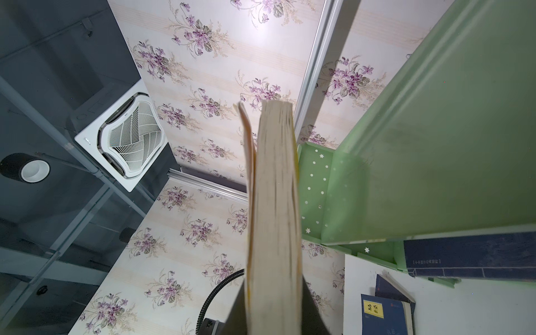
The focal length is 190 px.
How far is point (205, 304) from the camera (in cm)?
6.7
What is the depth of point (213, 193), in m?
0.987
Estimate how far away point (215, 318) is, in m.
0.071
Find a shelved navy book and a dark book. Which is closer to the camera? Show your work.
Shelved navy book: pixel (492, 258), depth ~ 20.5 cm
Dark book: pixel (389, 290), depth ~ 50.6 cm
Compare the depths: 20.5 < 50.6
Closer to the camera: shelved navy book
